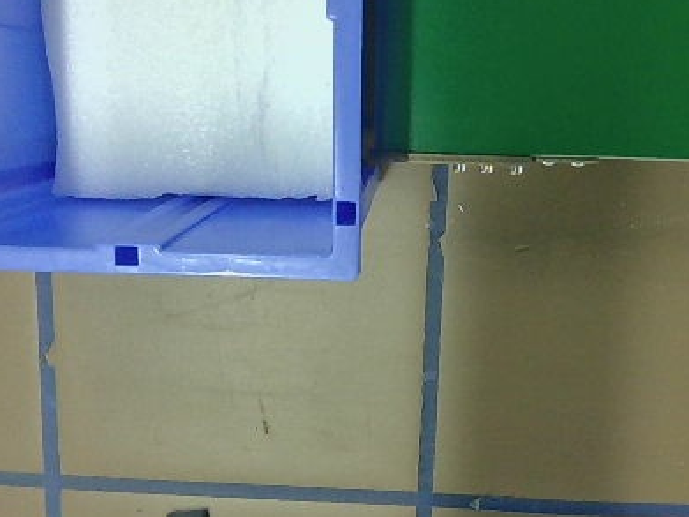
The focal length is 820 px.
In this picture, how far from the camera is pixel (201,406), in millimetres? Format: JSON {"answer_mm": 526}
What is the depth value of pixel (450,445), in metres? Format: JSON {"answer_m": 0.516}
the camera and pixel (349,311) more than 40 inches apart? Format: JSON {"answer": false}
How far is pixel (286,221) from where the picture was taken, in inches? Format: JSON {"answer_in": 16.7}
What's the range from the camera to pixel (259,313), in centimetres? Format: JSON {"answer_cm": 50.9}
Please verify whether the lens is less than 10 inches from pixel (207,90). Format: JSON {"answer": false}
